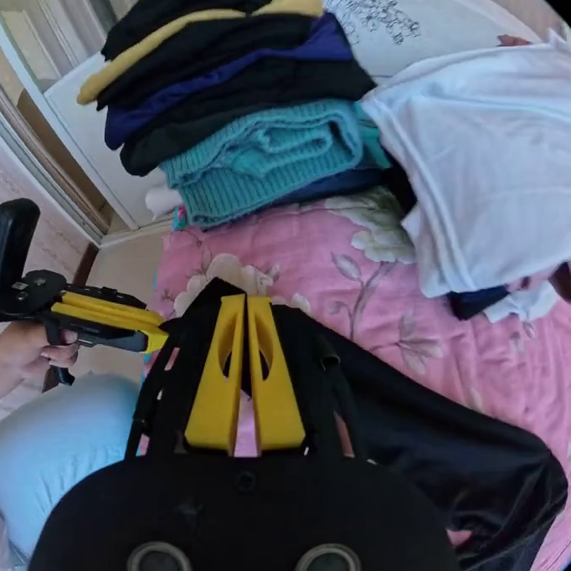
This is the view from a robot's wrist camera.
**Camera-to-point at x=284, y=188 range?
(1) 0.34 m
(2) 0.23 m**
(2)

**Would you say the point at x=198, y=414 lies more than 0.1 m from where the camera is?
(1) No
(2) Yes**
(1)

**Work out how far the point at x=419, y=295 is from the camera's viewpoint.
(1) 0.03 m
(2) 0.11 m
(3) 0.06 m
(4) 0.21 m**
(4)

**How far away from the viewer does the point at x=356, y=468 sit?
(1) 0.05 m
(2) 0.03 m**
(1)

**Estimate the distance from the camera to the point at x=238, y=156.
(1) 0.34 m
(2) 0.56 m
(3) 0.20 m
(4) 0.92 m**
(3)

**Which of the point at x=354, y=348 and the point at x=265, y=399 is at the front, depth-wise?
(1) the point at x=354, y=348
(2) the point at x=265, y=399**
(2)

